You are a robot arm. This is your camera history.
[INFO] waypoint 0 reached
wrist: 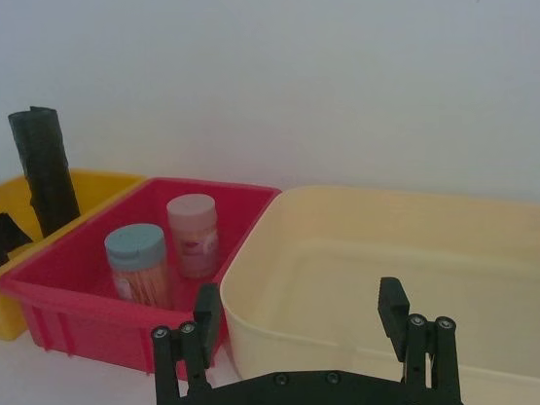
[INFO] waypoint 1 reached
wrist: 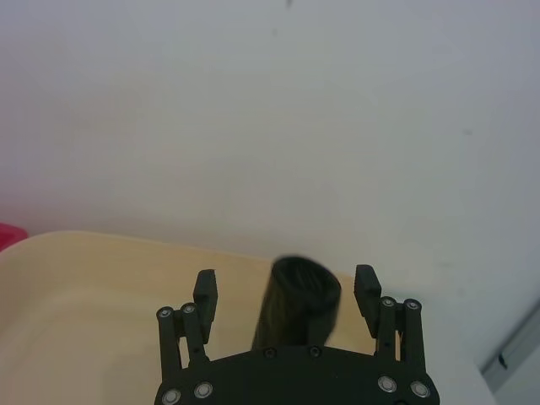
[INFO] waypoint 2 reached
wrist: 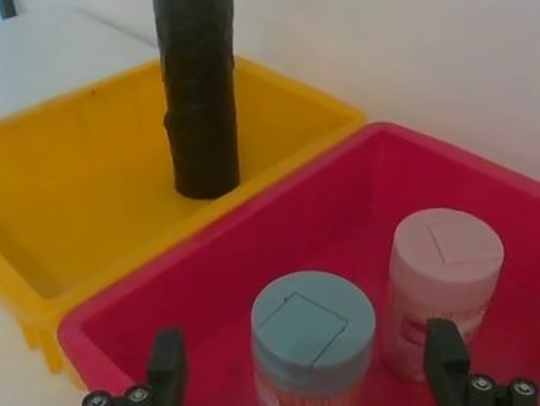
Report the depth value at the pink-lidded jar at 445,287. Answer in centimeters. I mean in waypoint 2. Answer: I'd estimate 24.0cm.
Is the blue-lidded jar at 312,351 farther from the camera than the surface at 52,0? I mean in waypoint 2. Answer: no
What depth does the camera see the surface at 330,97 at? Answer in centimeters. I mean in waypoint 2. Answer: 38.8cm or so.
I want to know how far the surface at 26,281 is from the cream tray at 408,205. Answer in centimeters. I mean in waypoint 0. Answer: Best guess: 36.6cm.
